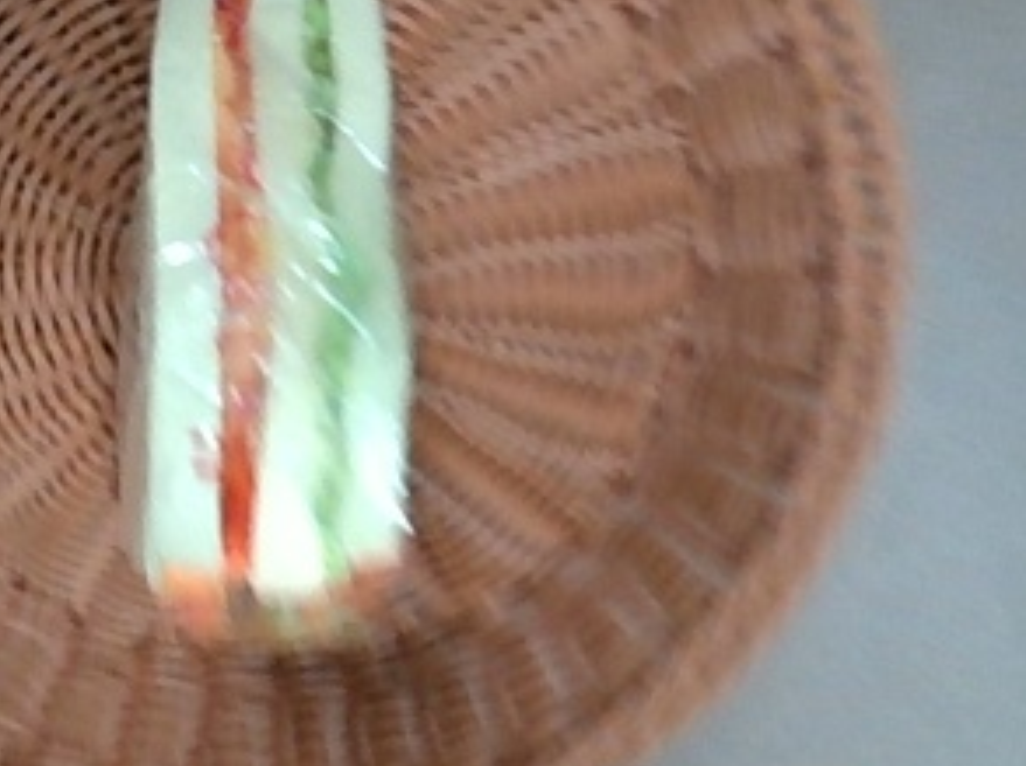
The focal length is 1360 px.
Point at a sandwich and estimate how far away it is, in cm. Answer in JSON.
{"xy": [267, 313], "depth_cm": 25.2}
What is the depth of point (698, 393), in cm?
32.7
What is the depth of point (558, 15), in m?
0.312
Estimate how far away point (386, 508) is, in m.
0.244
